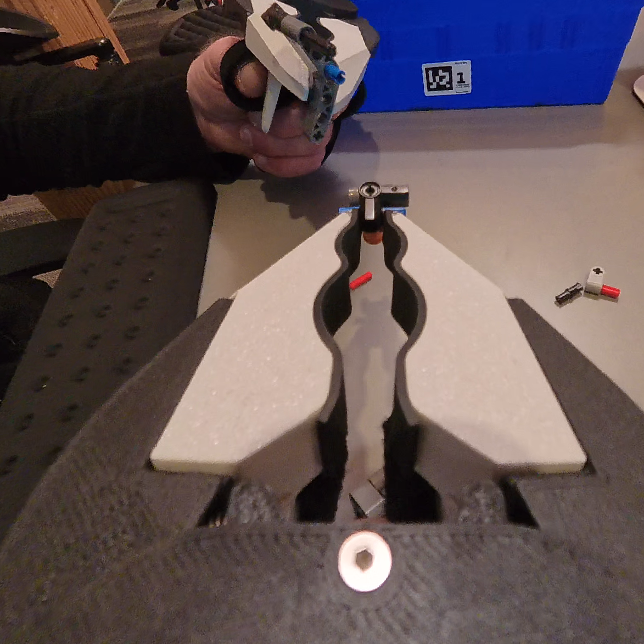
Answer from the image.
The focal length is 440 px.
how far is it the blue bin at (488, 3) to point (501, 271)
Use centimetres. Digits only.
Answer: 19.8
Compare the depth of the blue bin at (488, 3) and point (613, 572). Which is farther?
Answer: blue bin at (488, 3)
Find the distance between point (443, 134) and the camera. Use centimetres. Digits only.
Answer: 34.5
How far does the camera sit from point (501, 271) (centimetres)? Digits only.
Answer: 25.6
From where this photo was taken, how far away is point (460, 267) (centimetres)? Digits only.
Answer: 10.1
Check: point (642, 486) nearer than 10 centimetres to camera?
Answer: Yep
